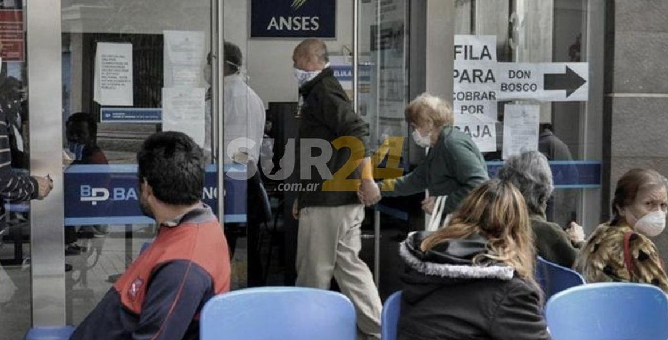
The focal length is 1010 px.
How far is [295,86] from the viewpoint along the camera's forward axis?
8.47 metres

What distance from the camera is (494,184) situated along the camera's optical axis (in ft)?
11.0

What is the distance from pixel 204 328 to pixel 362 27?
3637mm

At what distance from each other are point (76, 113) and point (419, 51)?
213 centimetres

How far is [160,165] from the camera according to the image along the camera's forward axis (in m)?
3.41

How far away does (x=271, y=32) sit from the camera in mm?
6999

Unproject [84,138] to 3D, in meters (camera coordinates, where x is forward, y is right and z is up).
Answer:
(5.46, -1.35, 0.17)

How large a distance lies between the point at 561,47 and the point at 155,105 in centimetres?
267

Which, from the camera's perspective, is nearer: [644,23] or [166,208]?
[166,208]

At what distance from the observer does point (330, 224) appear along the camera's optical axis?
5792 mm

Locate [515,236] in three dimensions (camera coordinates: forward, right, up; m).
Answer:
(3.27, 0.58, -0.21)

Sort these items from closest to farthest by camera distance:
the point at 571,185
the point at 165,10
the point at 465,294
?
the point at 465,294
the point at 165,10
the point at 571,185

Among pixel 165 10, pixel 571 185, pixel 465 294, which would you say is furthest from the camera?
pixel 571 185

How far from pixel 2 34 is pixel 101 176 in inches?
35.9

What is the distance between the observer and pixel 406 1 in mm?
6359

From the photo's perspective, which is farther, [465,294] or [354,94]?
[354,94]

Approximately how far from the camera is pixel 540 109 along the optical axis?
6.52 metres

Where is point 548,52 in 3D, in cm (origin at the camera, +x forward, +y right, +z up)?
(651, 137, 75)

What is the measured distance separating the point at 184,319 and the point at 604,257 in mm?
1771

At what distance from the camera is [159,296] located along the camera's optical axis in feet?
10.5

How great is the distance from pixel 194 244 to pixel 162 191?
0.78 ft

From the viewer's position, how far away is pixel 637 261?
3.97 meters
